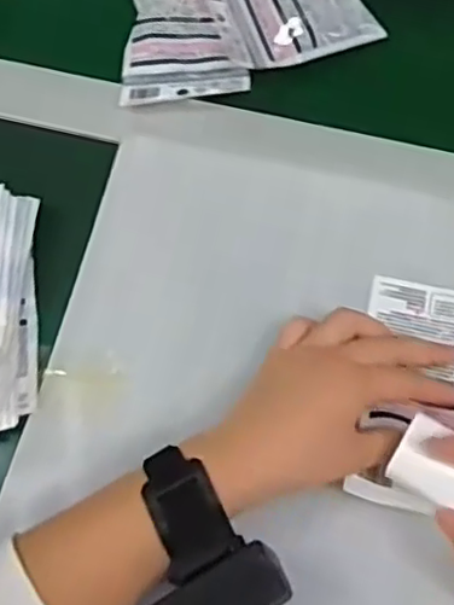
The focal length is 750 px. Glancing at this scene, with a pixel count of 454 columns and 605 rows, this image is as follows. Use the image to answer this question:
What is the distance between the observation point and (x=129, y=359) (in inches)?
18.83

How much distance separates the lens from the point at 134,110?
552mm

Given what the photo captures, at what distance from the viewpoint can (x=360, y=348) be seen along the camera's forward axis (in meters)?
0.448

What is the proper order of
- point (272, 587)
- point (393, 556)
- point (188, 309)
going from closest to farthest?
1. point (272, 587)
2. point (393, 556)
3. point (188, 309)

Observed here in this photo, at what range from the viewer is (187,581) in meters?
0.400

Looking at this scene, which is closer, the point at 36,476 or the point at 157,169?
the point at 36,476

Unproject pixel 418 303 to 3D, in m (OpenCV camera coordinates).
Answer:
(0.125, 0.000, 0.488)

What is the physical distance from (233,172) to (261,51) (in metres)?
0.114

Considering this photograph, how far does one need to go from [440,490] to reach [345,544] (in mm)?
73

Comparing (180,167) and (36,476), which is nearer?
(36,476)

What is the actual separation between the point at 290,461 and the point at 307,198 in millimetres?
185

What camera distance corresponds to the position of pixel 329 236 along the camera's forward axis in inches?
19.66

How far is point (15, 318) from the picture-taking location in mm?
482

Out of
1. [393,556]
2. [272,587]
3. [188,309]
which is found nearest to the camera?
[272,587]

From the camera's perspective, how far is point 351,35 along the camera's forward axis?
561 mm

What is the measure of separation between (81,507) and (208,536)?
0.070 metres

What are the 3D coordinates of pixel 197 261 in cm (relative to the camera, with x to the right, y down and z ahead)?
(-1.9, -2.8, 49.4)

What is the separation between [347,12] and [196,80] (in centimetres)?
13.0

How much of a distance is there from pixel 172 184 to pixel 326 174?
10.8 cm

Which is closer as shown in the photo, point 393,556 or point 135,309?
point 393,556

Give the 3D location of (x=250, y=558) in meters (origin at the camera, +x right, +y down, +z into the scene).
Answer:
(0.012, 0.129, 0.398)

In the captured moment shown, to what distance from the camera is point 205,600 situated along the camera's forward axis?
398mm

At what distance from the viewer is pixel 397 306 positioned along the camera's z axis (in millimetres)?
488
